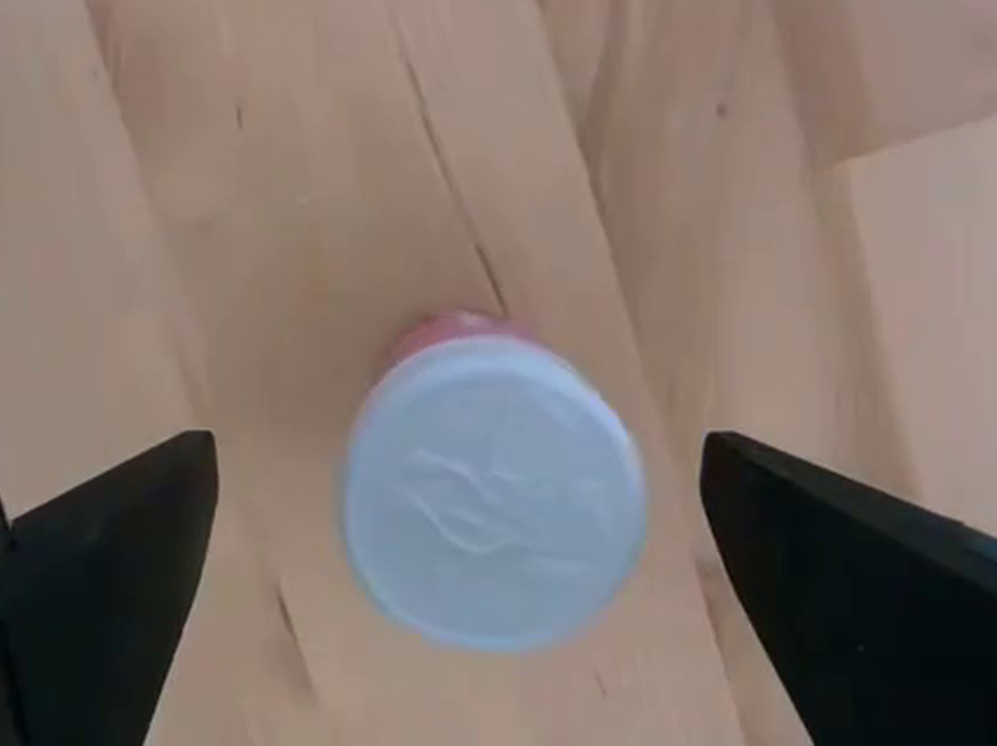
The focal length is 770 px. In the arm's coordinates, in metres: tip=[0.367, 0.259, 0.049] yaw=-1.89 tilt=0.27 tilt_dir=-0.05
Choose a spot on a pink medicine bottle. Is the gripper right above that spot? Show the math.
Pink medicine bottle: pixel (490, 499)
Going straight down, the gripper lands at: (469, 459)
Offset right in the picture ≈ 0.002 m
Offset up in the picture ≈ 0.000 m
Picture right, in the arm's axes = (cos(yaw), sin(yaw)) = (cos(-1.89), sin(-1.89)) = (-0.314, -0.949)
Picture up, in the arm's axes = (-sin(yaw), cos(yaw)) = (0.949, -0.314)
Move = offset right * picture right + offset up * picture up = 0.002 * (-0.314, -0.949) + 0.000 * (0.949, -0.314) = (-0.001, -0.002) m
Goal = tip + move = (0.367, 0.259) + (-0.001, -0.002) = (0.366, 0.257) m
Distance to move = sqrt((-0.001)^2 + (-0.002)^2) = 0.002 m
Lined up (within 0.02 m)? 0.002 < 0.02, so yes
